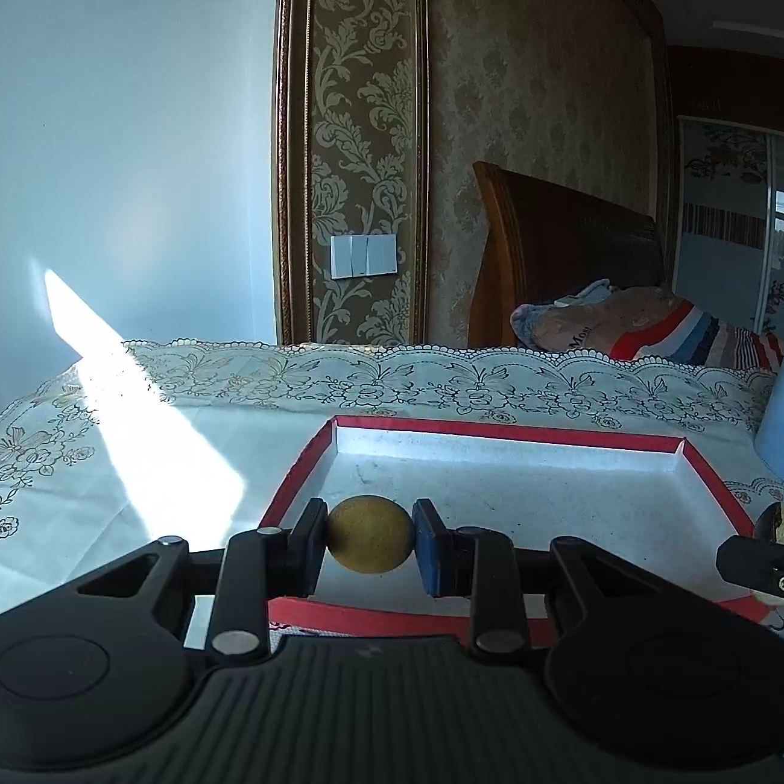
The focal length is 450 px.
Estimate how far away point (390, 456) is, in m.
0.369
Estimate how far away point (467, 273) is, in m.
1.235
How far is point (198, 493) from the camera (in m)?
0.322
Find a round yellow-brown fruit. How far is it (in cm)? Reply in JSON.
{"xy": [368, 532], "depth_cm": 13.3}
